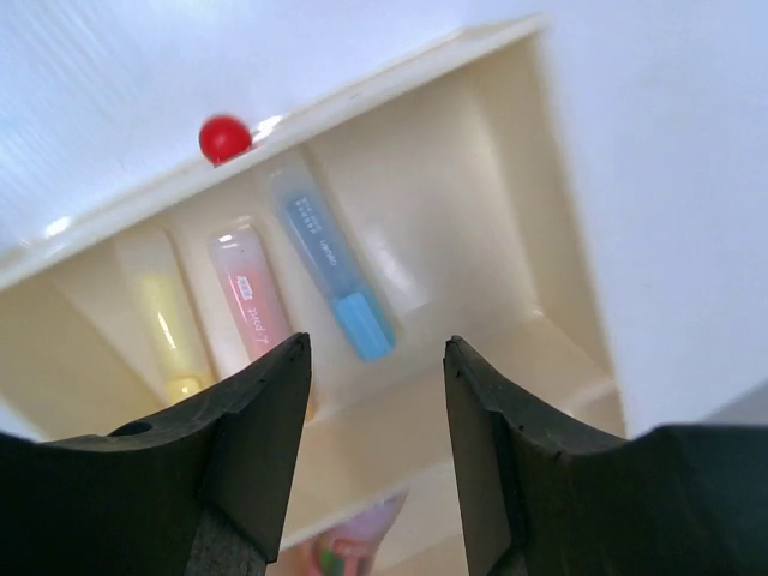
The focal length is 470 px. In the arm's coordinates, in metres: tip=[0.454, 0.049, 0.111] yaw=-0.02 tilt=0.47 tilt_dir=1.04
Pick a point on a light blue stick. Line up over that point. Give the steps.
Light blue stick: at (328, 262)
Where the gripper would land: (338, 242)
Offset right in the picture ≈ -0.006 m
Offset up in the picture ≈ -0.009 m
Picture right, in the arm's axes = (cos(yaw), sin(yaw)) = (cos(-0.02), sin(-0.02)) = (1.000, -0.020)
Picture up, in the arm's axes = (-sin(yaw), cos(yaw)) = (0.020, 1.000)
Move = offset right × picture right + offset up × picture up = -0.006 × (1.000, -0.020) + (-0.009) × (0.020, 1.000) = (-0.006, -0.009) m
New position = tip + move = (0.454, 0.049) + (-0.006, -0.009) = (0.448, 0.040) m
Length of the move = √((-0.006)² + (-0.009)²) = 0.011 m
Lined up before the move (within 0.02 m)? 0.011 < 0.02, so yes
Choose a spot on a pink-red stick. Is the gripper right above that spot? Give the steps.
Pink-red stick: at (246, 294)
Where the gripper would land: (338, 242)
Offset right in the picture ≈ -0.046 m
Offset up in the picture ≈ -0.027 m
Picture right, in the arm's axes = (cos(yaw), sin(yaw)) = (cos(-0.02), sin(-0.02)) = (1.000, -0.020)
Picture up, in the arm's axes = (-sin(yaw), cos(yaw)) = (0.020, 1.000)
Move = offset right × picture right + offset up × picture up = -0.046 × (1.000, -0.020) + (-0.027) × (0.020, 1.000) = (-0.047, -0.026) m
New position = tip + move = (0.454, 0.049) + (-0.047, -0.026) = (0.407, 0.023) m
Length of the move = √((-0.047)² + (-0.026)²) = 0.054 m
Lined up (within 0.02 m)? 0.054 ≥ 0.02, so no
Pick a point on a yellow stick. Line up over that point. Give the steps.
Yellow stick: at (166, 322)
Where the gripper would land: (338, 242)
Offset right in the picture ≈ -0.085 m
Offset up in the picture ≈ -0.035 m
Picture right, in the arm's axes = (cos(yaw), sin(yaw)) = (cos(-0.02), sin(-0.02)) = (1.000, -0.020)
Picture up, in the arm's axes = (-sin(yaw), cos(yaw)) = (0.020, 1.000)
Move = offset right × picture right + offset up × picture up = -0.085 × (1.000, -0.020) + (-0.035) × (0.020, 1.000) = (-0.086, -0.033) m
New position = tip + move = (0.454, 0.049) + (-0.086, -0.033) = (0.368, 0.016) m
Length of the move = √((-0.086)² + (-0.033)²) = 0.092 m
Lined up before the move (within 0.02 m)? 0.092 ≥ 0.02, so no
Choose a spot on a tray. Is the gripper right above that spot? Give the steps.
Tray: at (480, 180)
Where the gripper would land: (338, 242)
Offset right in the picture ≈ 0.075 m
Offset up in the picture ≈ 0.023 m
Picture right, in the arm's axes = (cos(yaw), sin(yaw)) = (cos(-0.02), sin(-0.02)) = (1.000, -0.020)
Picture up, in the arm's axes = (-sin(yaw), cos(yaw)) = (0.020, 1.000)
Move = offset right × picture right + offset up × picture up = 0.075 × (1.000, -0.020) + 0.023 × (0.020, 1.000) = (0.075, 0.021) m
New position = tip + move = (0.454, 0.049) + (0.075, 0.021) = (0.529, 0.070) m
Length of the move = √(0.075² + 0.021²) = 0.078 m
Lined up (within 0.02 m)? 0.078 ≥ 0.02, so no
